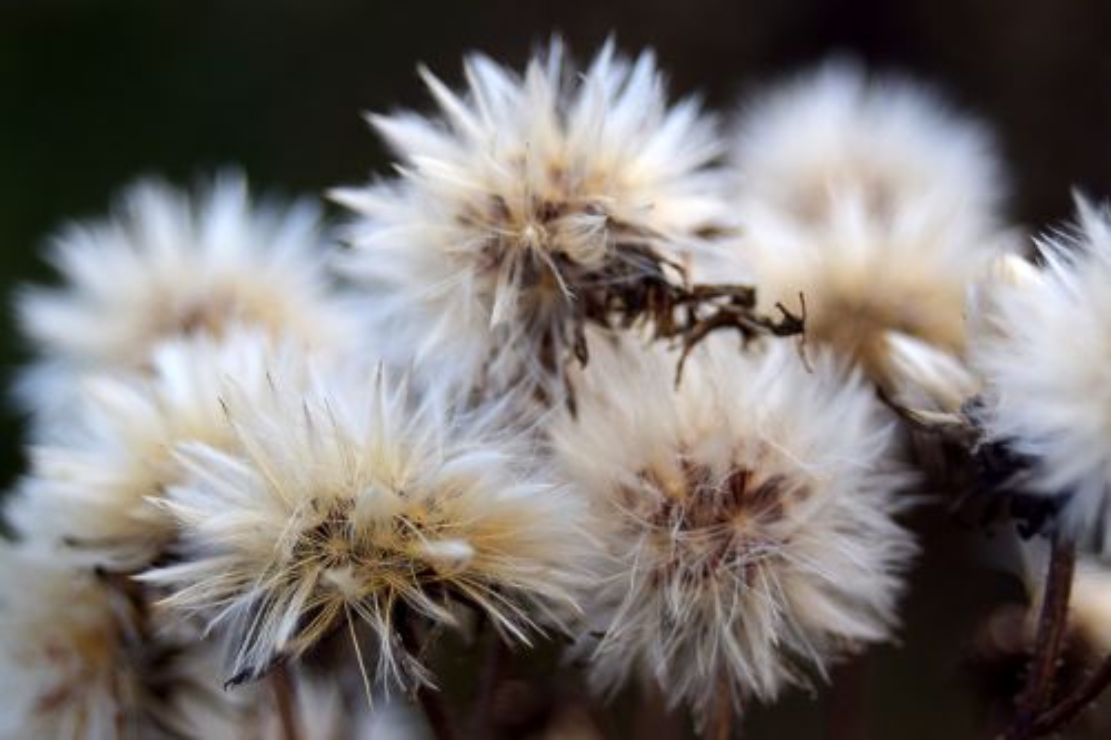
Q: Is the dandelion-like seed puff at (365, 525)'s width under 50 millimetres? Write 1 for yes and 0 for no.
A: 1
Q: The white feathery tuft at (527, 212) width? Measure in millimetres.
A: Roughly 24 millimetres.
